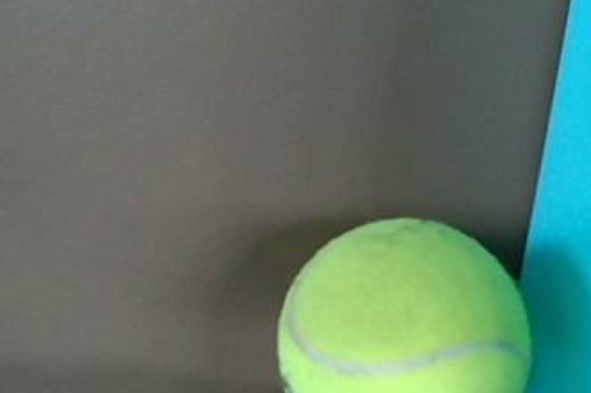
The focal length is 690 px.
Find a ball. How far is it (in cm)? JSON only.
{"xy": [406, 345], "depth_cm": 15.7}
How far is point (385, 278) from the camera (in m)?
0.165
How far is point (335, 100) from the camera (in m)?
0.201
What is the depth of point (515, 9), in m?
0.206
